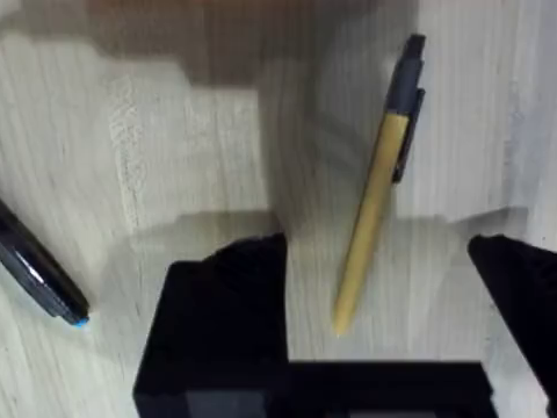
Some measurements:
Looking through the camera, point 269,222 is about 20 centimetres away.
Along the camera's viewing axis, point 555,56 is 19 centimetres out.
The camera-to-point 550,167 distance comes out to 21 centimetres.
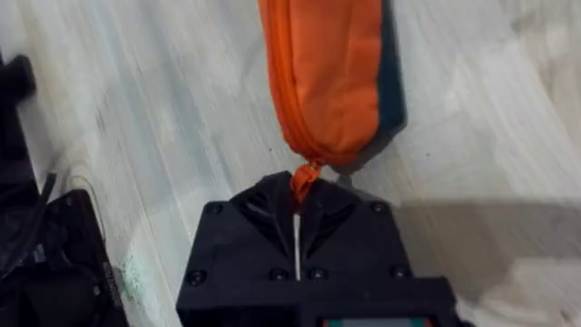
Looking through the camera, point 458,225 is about 22 centimetres away.
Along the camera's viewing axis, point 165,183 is 30 centimetres out.
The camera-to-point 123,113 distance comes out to 32 centimetres.
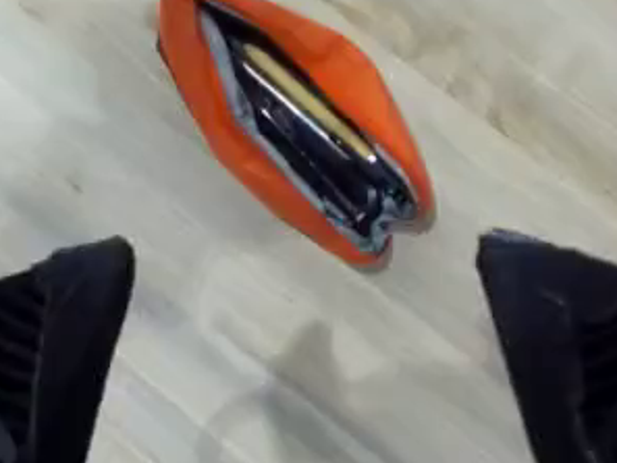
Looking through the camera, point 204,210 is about 53 centimetres away.
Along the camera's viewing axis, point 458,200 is 52 centimetres out.
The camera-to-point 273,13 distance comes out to 45 centimetres.
